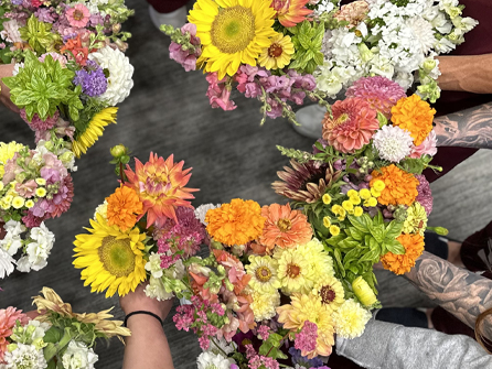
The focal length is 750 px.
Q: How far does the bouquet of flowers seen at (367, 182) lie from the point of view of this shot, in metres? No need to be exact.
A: The bouquet of flowers seen at (367, 182) has a depth from the camera of 0.99 metres.
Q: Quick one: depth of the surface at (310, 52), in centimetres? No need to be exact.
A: The depth of the surface at (310, 52) is 102 centimetres.
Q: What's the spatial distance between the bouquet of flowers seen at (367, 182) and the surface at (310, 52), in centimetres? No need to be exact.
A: Taking depth into account, the bouquet of flowers seen at (367, 182) and the surface at (310, 52) are 19 centimetres apart.
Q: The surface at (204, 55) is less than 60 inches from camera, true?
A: Yes
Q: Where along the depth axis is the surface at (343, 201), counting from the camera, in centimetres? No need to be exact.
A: Measured from the camera, the surface at (343, 201) is 98 centimetres away.
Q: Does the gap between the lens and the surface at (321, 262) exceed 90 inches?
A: No
